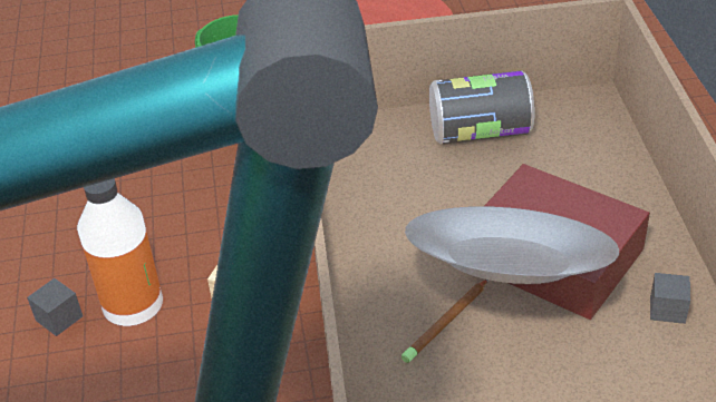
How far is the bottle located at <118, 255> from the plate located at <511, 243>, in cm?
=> 37.7
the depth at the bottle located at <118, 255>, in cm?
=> 103.6
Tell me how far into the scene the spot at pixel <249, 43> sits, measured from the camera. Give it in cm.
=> 49.5
